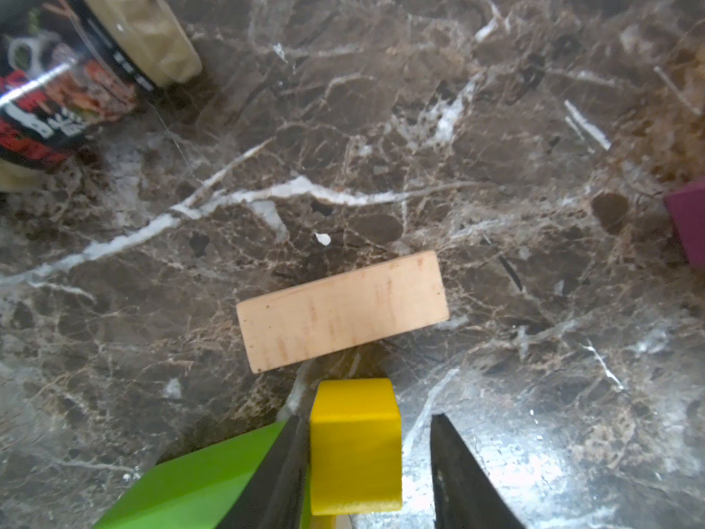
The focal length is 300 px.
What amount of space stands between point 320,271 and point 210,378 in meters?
0.06

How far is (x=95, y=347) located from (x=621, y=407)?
0.22 m

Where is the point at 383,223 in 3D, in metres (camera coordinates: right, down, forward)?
(0.013, -0.016, 0.121)

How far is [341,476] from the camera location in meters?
0.09

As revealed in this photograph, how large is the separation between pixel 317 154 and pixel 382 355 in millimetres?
82

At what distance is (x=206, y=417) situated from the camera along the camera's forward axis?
0.408 ft

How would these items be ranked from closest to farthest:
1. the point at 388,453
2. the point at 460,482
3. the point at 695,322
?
the point at 460,482 < the point at 388,453 < the point at 695,322

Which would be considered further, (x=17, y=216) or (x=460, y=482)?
(x=17, y=216)

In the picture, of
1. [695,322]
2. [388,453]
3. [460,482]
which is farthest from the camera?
[695,322]

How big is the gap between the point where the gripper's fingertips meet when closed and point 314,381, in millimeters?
35

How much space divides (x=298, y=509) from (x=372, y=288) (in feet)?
0.21

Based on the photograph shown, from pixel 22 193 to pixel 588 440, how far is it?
250mm

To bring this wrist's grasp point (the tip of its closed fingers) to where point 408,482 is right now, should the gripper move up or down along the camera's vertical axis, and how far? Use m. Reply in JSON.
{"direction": "down", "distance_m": 0.035}

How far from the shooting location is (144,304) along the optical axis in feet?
0.41

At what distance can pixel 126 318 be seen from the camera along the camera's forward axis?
12.4 centimetres

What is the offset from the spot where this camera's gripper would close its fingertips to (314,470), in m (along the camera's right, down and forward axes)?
(-0.017, 0.010, -0.003)

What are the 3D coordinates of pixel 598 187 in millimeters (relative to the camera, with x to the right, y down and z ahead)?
(104, -31, 119)

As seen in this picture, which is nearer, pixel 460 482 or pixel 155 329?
pixel 460 482

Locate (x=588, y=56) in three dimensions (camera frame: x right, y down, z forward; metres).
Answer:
(0.099, -0.082, 0.118)

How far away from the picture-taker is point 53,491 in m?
0.13

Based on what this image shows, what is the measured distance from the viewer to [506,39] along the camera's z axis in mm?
119

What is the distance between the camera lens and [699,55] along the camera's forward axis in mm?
117

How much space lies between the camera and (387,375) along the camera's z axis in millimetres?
123

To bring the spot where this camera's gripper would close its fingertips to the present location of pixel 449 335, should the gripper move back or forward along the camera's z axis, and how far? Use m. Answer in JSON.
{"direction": "forward", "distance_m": 0.027}

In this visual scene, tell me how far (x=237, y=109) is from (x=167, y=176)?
3.8 cm

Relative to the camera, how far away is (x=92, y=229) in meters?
0.12
